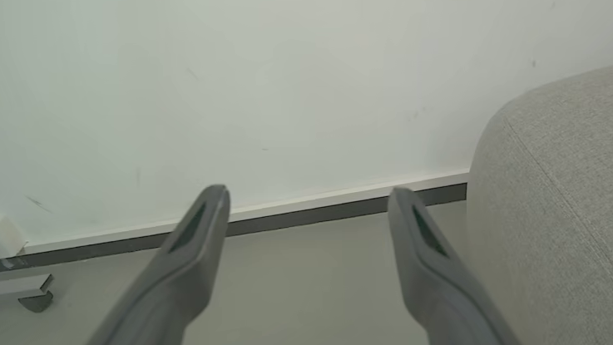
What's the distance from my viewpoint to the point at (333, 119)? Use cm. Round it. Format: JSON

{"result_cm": 73}

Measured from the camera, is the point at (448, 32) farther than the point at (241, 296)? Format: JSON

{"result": false}

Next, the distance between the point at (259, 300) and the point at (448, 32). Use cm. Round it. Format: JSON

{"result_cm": 56}

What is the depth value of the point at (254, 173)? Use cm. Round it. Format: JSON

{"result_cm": 81}

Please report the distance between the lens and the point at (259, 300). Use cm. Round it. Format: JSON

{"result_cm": 74}

